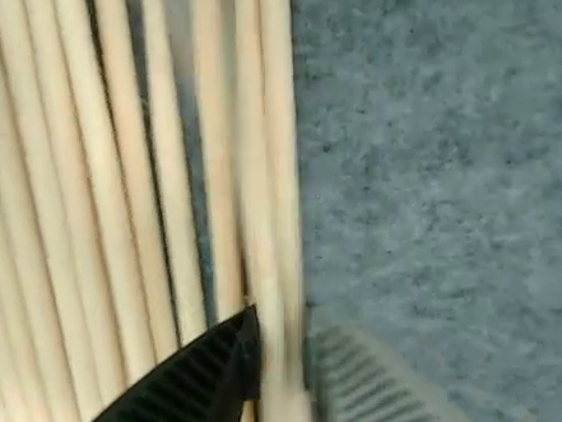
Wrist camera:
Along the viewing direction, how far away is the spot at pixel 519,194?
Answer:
From the look of it, the spot at pixel 519,194 is 4.4 inches from the camera.
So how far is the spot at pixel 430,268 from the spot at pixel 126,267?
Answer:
Measured point to point, the spot at pixel 430,268 and the spot at pixel 126,267 are 2.4 inches apart.
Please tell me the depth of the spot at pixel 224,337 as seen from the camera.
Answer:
The z-distance from the camera to the spot at pixel 224,337 is 4.4 inches.
